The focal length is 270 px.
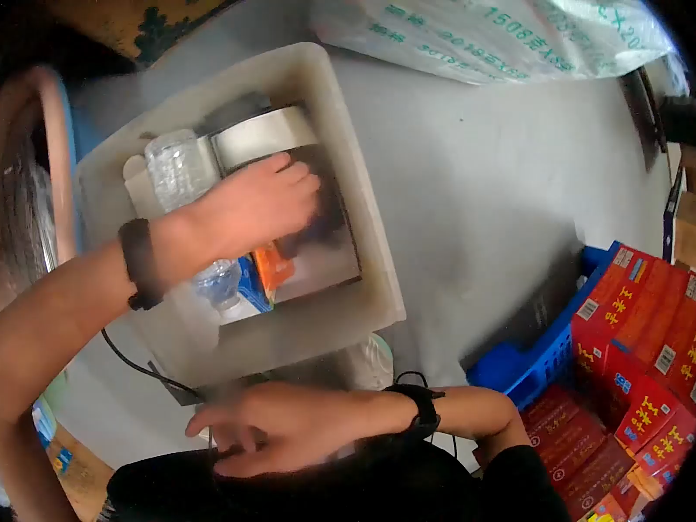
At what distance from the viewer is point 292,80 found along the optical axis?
224mm

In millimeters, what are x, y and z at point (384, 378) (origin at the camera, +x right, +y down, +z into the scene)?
(70, 217, 461)

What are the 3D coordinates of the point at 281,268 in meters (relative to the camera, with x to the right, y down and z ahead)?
(-0.090, 0.010, 0.356)

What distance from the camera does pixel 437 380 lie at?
0.576 m

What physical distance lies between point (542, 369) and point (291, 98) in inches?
26.64

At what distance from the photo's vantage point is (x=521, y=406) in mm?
456

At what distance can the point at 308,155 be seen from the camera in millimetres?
331

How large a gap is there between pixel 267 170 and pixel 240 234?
0.208 ft

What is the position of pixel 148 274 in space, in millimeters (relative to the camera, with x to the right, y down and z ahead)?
(-139, 9, 150)

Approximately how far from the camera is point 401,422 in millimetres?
189

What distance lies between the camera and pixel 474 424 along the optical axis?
225 millimetres

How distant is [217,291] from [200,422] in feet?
0.473

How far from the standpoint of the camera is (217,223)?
18.6 centimetres

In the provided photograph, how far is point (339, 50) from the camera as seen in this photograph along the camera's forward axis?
14.59 inches

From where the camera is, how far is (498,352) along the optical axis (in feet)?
1.796
